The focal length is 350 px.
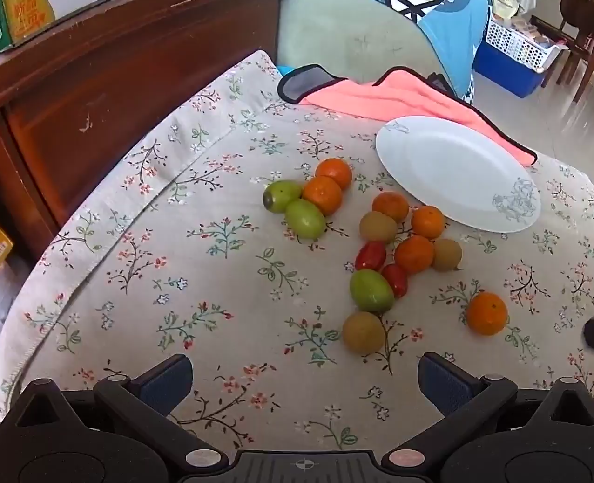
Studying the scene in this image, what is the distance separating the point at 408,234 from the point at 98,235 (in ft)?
0.889

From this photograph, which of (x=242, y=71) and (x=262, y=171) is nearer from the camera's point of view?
(x=262, y=171)

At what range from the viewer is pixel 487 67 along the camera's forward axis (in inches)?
59.34

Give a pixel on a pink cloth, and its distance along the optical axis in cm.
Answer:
(399, 95), 42.3 cm

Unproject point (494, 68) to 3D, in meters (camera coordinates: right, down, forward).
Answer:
(1.033, -0.953, 1.474)

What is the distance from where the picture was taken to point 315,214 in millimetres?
278

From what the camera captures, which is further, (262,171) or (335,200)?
(262,171)

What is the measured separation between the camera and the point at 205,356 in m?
0.217

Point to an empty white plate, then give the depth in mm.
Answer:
(455, 172), 364 mm

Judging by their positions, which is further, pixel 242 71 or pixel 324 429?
pixel 242 71

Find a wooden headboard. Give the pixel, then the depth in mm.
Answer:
[119,67], 262 mm

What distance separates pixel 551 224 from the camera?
0.336m

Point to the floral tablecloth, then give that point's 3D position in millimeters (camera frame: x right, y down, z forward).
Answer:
(212,277), at (-64, 27, 257)

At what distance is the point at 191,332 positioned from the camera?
8.93 inches

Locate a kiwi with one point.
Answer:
[364, 332]

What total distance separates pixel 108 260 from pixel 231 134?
202 millimetres

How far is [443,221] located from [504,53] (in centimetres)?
173.6

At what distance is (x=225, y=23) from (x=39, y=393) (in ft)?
1.432

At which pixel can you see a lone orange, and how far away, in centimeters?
[486,313], 22.7 centimeters

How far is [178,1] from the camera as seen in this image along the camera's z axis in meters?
0.266

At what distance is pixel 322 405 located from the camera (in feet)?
0.664

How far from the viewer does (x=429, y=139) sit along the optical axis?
40.0 cm

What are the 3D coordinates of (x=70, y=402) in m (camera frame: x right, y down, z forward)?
(-0.065, 0.043, 0.075)
